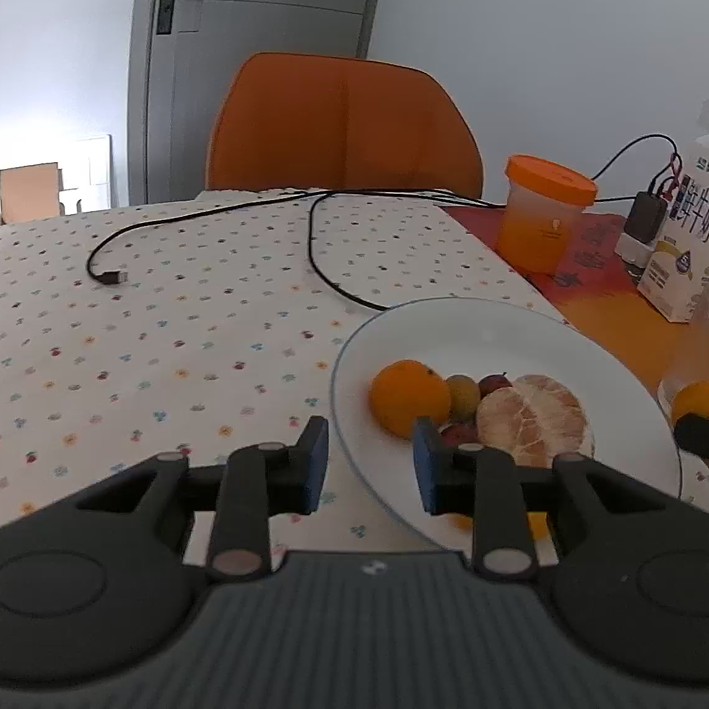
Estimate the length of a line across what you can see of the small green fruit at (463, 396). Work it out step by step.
Real size ≈ 2.6 cm
Edges: (462, 374), (465, 420)
Size in the image = √((465 - 462)² + (420 - 374)²) = 46 px
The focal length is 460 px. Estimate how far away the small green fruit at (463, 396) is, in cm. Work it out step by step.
Depth = focal length · real size / size in the image = 460 · 2.6 / 46 = 26.0 cm
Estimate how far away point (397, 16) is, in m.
1.361
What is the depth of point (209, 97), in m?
1.418
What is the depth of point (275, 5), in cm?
131.9
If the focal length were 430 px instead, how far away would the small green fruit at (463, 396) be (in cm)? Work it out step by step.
Depth = focal length · real size / size in the image = 430 · 2.6 / 46 = 24.3 cm
